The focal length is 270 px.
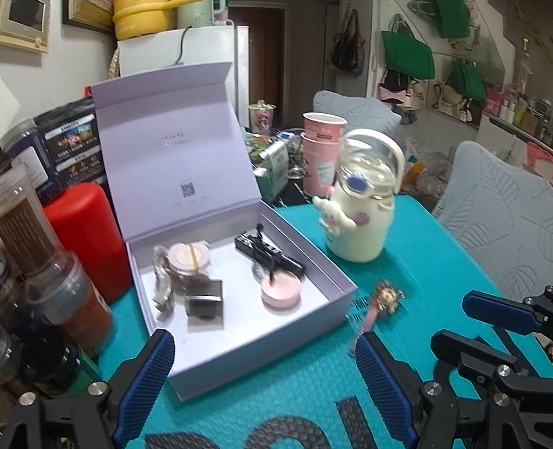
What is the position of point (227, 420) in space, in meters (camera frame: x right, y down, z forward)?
(-0.045, 0.185, 0.203)

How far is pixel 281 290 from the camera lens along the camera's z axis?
0.32 meters

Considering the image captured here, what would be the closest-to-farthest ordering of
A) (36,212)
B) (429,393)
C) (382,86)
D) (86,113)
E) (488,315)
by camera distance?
1. (429,393)
2. (488,315)
3. (36,212)
4. (86,113)
5. (382,86)

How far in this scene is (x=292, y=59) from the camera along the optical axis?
3.22 metres

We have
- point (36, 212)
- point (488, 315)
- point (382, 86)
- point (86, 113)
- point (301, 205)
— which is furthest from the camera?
point (382, 86)

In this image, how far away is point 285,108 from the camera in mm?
3710

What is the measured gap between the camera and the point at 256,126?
866 mm

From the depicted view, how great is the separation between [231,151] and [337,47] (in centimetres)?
216.1

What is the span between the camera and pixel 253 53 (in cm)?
331.7

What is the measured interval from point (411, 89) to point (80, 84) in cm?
207.3

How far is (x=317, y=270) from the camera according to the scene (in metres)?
0.34

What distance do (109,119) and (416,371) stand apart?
0.54 m

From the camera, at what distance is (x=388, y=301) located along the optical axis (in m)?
0.30

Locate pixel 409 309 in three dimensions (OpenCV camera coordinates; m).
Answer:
(0.186, 0.112, 0.327)

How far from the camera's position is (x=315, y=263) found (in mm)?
345

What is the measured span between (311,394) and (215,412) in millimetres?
99

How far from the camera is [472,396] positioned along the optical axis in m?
0.21

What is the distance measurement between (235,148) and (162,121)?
0.411ft

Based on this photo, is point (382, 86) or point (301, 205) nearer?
point (301, 205)

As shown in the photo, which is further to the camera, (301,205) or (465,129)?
(465,129)

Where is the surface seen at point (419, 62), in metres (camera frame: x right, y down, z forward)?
(1.032, -1.202, 1.488)

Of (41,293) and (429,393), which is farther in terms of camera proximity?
(41,293)

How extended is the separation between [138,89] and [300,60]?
3.41 meters
